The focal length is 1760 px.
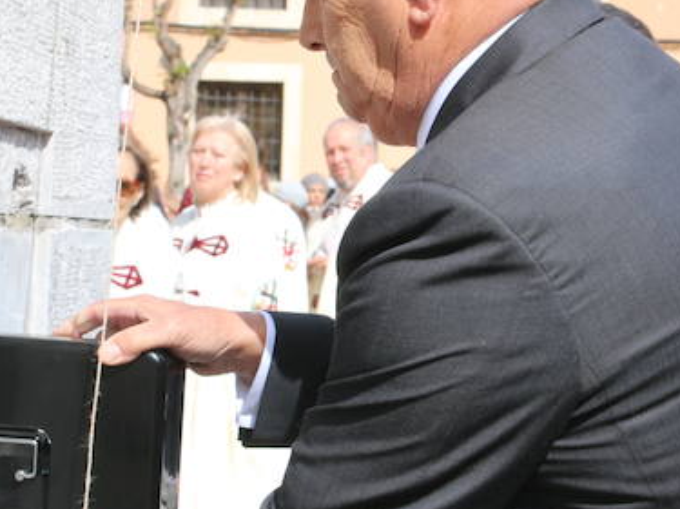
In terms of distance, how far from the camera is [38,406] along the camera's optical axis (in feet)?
7.73

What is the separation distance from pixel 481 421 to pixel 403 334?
0.37ft

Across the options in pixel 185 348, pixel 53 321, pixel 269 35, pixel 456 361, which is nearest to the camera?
pixel 456 361

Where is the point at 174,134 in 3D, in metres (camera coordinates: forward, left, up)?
(24.36, 2.28, 1.65)

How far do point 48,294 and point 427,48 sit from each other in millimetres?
1341

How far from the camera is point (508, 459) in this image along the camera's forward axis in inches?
66.3

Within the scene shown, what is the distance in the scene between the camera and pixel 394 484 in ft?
5.65

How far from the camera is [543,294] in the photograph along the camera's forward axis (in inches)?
65.6

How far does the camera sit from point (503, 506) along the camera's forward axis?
1741 mm

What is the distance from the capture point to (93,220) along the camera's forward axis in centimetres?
332

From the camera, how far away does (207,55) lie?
24.3 m

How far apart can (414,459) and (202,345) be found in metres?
0.74

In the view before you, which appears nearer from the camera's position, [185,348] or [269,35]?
[185,348]

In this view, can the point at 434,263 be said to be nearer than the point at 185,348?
Yes

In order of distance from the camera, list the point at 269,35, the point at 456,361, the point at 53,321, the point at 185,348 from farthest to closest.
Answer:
1. the point at 269,35
2. the point at 53,321
3. the point at 185,348
4. the point at 456,361

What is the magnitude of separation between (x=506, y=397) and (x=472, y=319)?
0.08m

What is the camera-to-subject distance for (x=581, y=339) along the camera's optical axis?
1.67 metres

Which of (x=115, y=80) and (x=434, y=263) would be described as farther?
(x=115, y=80)

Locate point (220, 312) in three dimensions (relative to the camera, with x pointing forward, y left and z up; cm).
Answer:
(242, 16, -8)

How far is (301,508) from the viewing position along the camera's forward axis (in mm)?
1797

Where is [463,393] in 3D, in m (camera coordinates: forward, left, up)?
(1.67, -0.12, -0.13)

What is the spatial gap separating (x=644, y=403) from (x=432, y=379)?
21cm

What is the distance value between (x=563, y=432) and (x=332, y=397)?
0.25 meters
